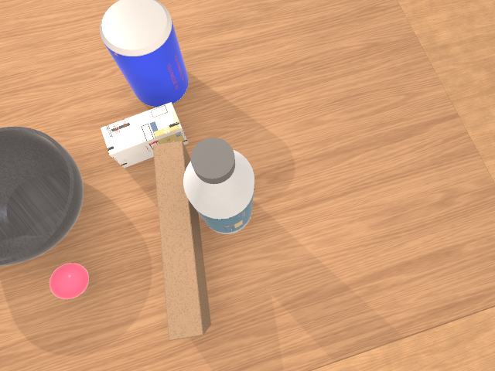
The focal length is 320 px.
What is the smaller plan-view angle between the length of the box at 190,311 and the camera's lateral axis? About 81 degrees.
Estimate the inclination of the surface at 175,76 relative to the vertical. About 0 degrees.
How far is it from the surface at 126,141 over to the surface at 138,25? About 12.1 cm.
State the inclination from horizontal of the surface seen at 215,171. About 0 degrees.
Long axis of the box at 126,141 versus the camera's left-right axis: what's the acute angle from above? About 23 degrees.
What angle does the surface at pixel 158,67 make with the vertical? About 0 degrees.
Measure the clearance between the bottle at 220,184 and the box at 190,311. About 0.5 cm.
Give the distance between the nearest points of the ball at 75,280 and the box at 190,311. About 9.3 cm.
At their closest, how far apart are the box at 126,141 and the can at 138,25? About 2.2 cm.
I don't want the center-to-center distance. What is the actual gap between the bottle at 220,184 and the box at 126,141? About 6.9 cm.
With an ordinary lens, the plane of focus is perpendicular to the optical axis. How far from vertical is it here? About 74 degrees.
